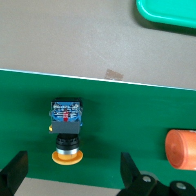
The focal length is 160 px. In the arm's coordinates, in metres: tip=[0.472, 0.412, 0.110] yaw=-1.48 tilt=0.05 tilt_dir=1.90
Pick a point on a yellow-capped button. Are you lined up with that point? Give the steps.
Yellow-capped button: at (65, 132)
Spot straight below the gripper: (76, 149)
Gap right in the picture ~ -0.011 m
Gap up in the picture ~ 0.019 m
Picture right, in the arm's axes = (cos(yaw), sin(yaw)) = (cos(-1.48), sin(-1.48)) = (0.091, -0.996)
Picture up, in the arm's axes = (-sin(yaw), cos(yaw)) = (0.996, 0.091)
Move = gap right * picture right + gap up * picture up = -0.011 * (0.091, -0.996) + 0.019 * (0.996, 0.091) = (0.018, 0.013) m
New position = tip + move = (0.472, 0.412) + (0.018, 0.013) = (0.490, 0.425) m
Length of the move = sqrt(0.018**2 + 0.013**2) = 0.022 m
Lined up (within 0.02 m)? 0.022 >= 0.02, so no
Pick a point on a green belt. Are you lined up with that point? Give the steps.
Green belt: at (138, 119)
Spot straight below the gripper: (76, 149)
Gap right in the picture ~ 0.077 m
Gap up in the picture ~ 0.027 m
Picture right, in the arm's axes = (cos(yaw), sin(yaw)) = (cos(-1.48), sin(-1.48)) = (0.091, -0.996)
Picture up, in the arm's axes = (-sin(yaw), cos(yaw)) = (0.996, 0.091)
Move = gap right * picture right + gap up * picture up = 0.077 * (0.091, -0.996) + 0.027 * (0.996, 0.091) = (0.034, -0.074) m
New position = tip + move = (0.472, 0.412) + (0.034, -0.074) = (0.506, 0.338) m
Length of the move = sqrt(0.034**2 + (-0.074)**2) = 0.081 m
Lined up (within 0.02 m)? 0.081 >= 0.02, so no
